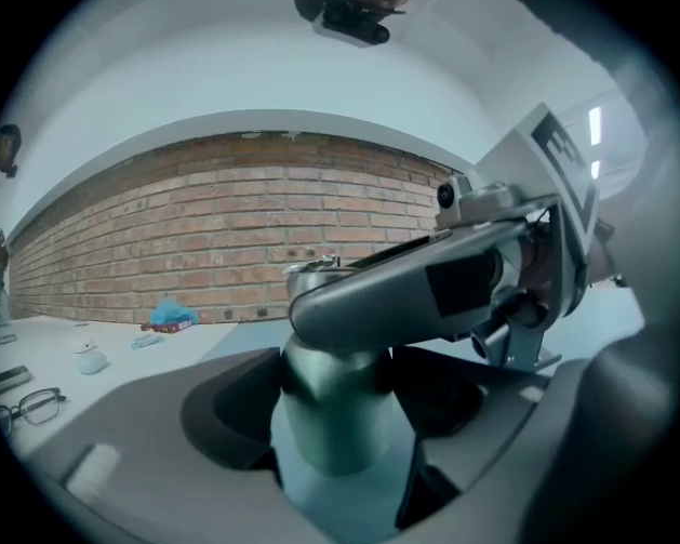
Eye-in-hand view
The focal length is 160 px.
**Question:** Is the bottle more remote from the camera than pixel (x=463, y=164)? Answer yes or no.
**Answer:** no

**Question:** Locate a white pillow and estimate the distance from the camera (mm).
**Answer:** not in the image

